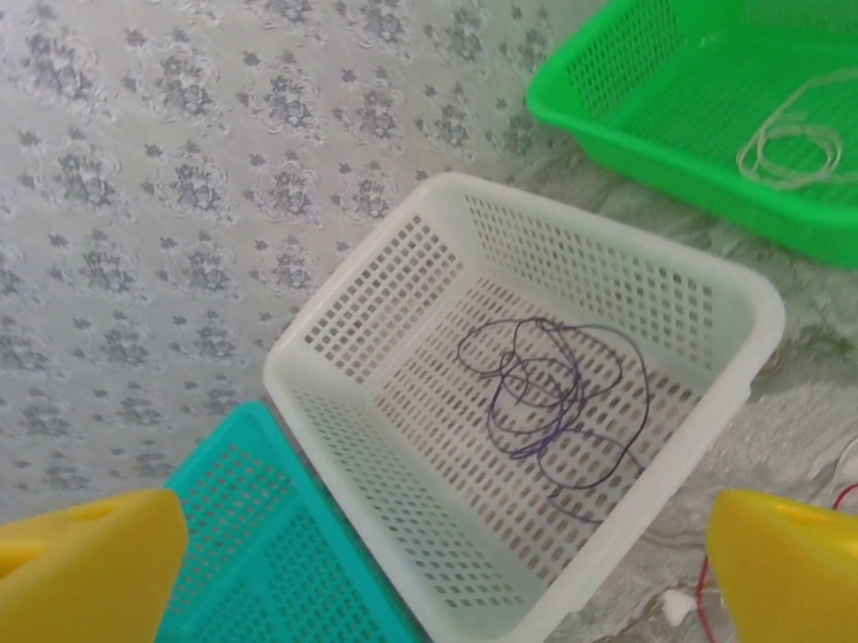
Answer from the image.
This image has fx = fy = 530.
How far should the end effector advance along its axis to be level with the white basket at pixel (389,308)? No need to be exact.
~41 centimeters.

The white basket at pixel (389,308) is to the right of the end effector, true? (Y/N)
N.

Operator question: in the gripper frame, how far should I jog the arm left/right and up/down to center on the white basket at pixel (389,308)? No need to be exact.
5 centimeters to the left and 14 centimeters down.

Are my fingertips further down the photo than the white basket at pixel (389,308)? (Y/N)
Y.

